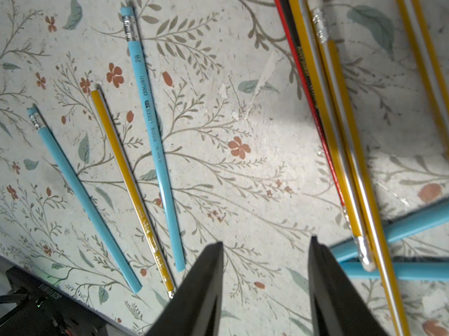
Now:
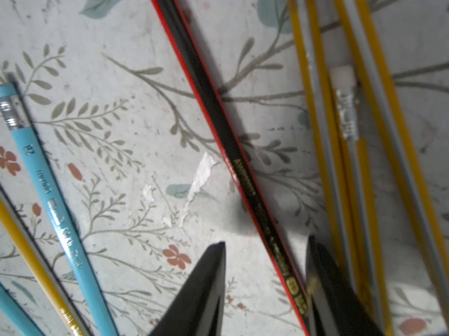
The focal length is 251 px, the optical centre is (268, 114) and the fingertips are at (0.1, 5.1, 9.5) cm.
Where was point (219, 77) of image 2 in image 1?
out of view
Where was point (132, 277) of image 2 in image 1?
[200, 171]
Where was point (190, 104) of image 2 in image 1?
[266, 11]
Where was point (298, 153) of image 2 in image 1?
[345, 43]
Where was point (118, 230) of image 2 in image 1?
[194, 128]
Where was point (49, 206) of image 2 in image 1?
[143, 108]
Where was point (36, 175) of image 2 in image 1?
[139, 79]
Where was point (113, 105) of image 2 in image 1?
[206, 18]
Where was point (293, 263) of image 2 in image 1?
[331, 141]
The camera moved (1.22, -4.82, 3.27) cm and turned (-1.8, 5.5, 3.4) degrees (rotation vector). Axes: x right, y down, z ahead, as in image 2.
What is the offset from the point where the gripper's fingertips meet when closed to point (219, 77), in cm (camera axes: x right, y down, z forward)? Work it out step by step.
Match in image 1: out of view, so can't triangulate
Depth by eye ≈ 8.4 cm
Right of the camera = (x - centre x) * depth / focal length = (219 - 268) * 8.4 / 251 = -1.6 cm
Down from the camera = (y - centre y) * depth / focal length = (77 - 114) * 8.4 / 251 = -1.2 cm
Offset = (right, down, depth) - fingertips = (-1.6, -1.2, 8.4) - (0.1, 5.1, 9.5) = (-1.7, -6.3, -1.1) cm
Between the fingers? no
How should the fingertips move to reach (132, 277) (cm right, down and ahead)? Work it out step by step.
Match in image 1: (200, 171)
Lens distortion: small
Corrected for the turn = (200, 171) rotated by (1.8, -5.5, -3.4) degrees = (177, 169)
Disparity in y = 169 - 277 = -108 px
Pixels from centre = 169 - 114 = 55 px
Depth = (focal length * move down - pixels from centre * move ahead) / disparity = (251 * (-4.82) - 55 * 3.27) / (-108) = (-1209.82 - 179.85) / (-108) = -1389.67 / (-108) = 12.9 cm
Right of the camera ≈ -7.0 cm
Down from the camera ≈ 7.8 cm
Offset = (right, down, depth) - fingertips = (-7.0, 7.8, 12.9) - (0.1, 5.1, 9.5) = (-7.1, 2.7, 3.4) cm
Between the fingers? no
